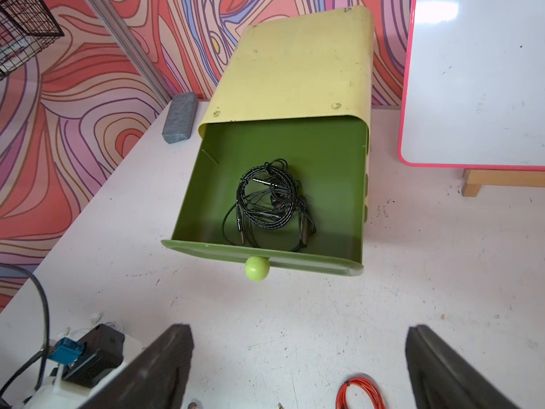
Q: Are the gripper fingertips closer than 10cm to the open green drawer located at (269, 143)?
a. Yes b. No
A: b
